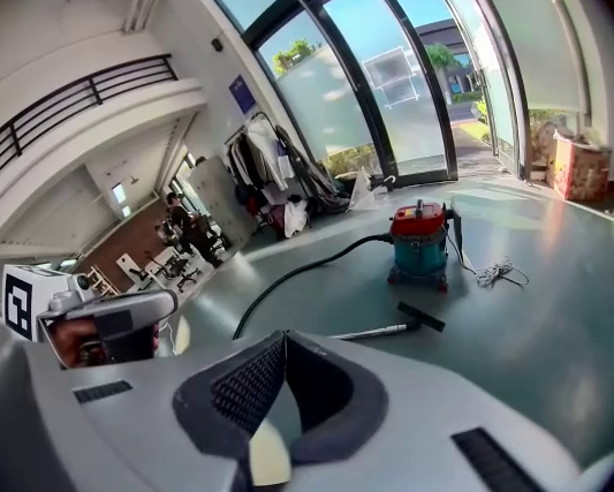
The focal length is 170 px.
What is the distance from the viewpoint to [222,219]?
3184 millimetres

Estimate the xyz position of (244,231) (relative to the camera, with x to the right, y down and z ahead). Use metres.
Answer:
(-1.147, -0.279, 3.073)

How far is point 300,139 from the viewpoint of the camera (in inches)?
87.02

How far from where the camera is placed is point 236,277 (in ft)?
6.618

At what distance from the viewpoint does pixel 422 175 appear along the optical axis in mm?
1817

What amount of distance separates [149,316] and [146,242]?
720.7 centimetres

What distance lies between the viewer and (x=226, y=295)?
175.0 centimetres

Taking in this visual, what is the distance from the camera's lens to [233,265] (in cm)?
234.2

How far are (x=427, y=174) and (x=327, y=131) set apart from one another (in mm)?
1339

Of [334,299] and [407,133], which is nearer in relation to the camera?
[334,299]

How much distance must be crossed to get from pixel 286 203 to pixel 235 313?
1471 mm

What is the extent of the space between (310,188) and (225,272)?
1.624 m

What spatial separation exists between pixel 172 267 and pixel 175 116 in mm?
2750

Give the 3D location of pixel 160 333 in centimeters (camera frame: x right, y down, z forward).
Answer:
(-180.2, 111.2, 159.6)

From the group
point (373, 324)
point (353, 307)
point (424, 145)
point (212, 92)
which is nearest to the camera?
point (373, 324)

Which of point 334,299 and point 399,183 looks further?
point 399,183

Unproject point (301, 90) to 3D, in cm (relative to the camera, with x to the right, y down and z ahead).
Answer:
(-2.7, -197.2, 177.6)

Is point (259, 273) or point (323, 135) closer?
point (259, 273)

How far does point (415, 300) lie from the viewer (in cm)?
90.4

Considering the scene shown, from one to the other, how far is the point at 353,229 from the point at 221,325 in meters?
1.575

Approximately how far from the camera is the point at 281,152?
1.883m

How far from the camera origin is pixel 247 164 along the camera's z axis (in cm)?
197.9

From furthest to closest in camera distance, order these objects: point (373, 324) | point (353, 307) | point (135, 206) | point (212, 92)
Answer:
point (135, 206)
point (212, 92)
point (353, 307)
point (373, 324)
